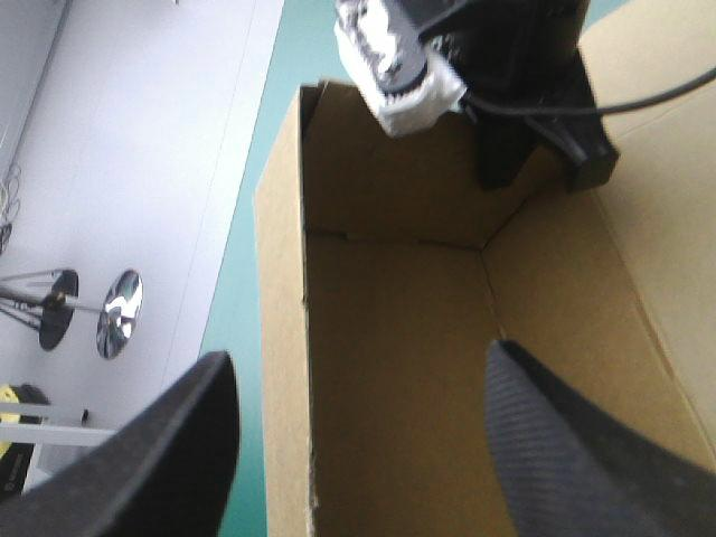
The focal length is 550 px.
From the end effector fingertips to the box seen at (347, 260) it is 24.8 cm.
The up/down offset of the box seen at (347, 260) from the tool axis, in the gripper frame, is 7.0 cm down.
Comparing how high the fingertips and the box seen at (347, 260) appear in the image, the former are lower.
